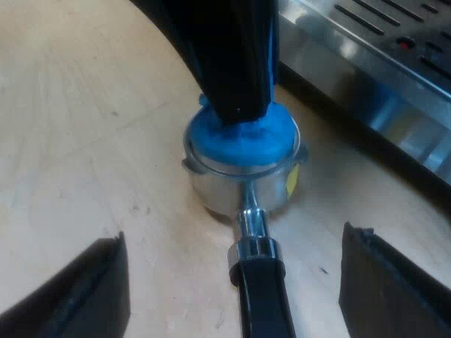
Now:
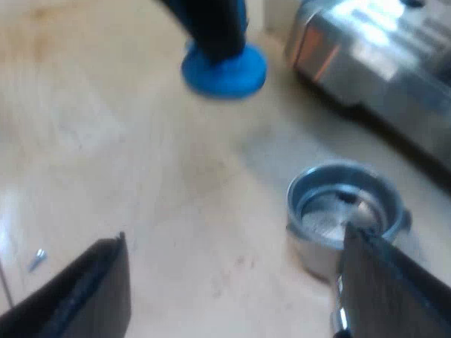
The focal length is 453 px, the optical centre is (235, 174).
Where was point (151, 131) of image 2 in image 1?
[37, 82]
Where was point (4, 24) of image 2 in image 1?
out of view
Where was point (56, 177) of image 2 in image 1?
out of view
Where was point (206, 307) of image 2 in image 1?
hidden
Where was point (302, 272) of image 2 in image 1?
[201, 214]
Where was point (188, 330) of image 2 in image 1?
hidden
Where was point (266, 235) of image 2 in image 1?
[163, 181]
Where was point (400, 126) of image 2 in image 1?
[297, 68]
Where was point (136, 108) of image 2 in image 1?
[19, 58]
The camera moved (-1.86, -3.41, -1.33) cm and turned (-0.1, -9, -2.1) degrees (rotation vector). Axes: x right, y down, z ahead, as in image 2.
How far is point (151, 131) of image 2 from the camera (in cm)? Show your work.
In image 1: (37, 82)
Lens distortion: small
Without the rotation = (37, 82) rotated by (0.1, 9, 2.1) degrees = (120, 80)
Shift in y = 80 - 131 = -51 px
Pixels from centre = 80 - 174 = -94 px
Depth = (focal length · move down - pixels from centre · move ahead) / shift = (453 · (-3.41) - (-94) · (-1.33)) / (-51) = (-1544.73 - 125.02) / (-51) = -1669.75 / (-51) = 32.7 cm
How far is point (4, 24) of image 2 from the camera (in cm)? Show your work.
In image 1: out of view, so can't triangulate
Depth ≈ 42.6 cm
